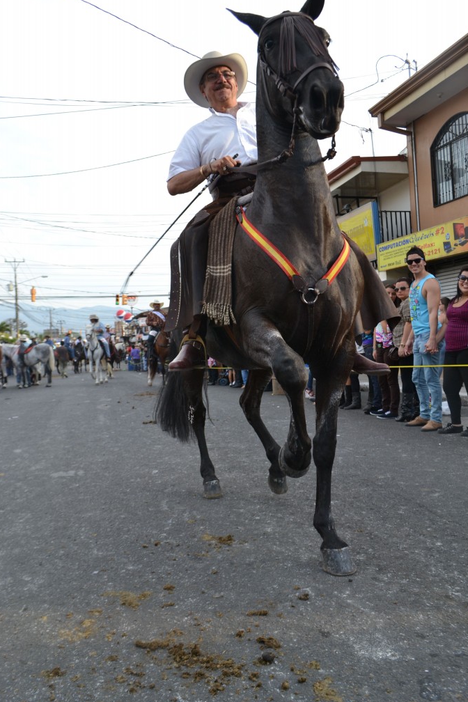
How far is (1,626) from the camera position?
265cm

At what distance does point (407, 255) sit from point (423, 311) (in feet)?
2.64

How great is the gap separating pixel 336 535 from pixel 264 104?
2.52 m

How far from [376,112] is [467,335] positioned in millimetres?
13877

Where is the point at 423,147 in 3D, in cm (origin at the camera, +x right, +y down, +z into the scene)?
(609, -656, 1799)

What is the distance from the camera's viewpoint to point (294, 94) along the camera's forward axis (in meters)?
2.86

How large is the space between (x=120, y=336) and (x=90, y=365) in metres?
43.4

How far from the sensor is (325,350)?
3.32 metres

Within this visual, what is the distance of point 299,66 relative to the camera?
282 cm

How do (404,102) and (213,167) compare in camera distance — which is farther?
(404,102)

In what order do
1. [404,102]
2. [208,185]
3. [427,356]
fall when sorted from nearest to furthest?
[208,185], [427,356], [404,102]

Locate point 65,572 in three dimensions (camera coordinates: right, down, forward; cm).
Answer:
(-98, 129, 326)

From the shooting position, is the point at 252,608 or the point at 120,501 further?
the point at 120,501

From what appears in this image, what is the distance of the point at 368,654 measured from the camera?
224 centimetres

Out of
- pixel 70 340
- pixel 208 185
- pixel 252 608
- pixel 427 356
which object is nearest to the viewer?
pixel 252 608

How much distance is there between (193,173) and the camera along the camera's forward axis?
3.99m

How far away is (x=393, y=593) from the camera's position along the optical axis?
2770 mm

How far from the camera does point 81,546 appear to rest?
3662 mm

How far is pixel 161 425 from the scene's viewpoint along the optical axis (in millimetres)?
5468

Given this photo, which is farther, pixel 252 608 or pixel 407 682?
pixel 252 608

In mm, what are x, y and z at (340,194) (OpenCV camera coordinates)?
(4411, -6453, 23067)

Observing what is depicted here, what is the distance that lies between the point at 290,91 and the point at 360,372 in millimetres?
2075

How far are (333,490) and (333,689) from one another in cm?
261
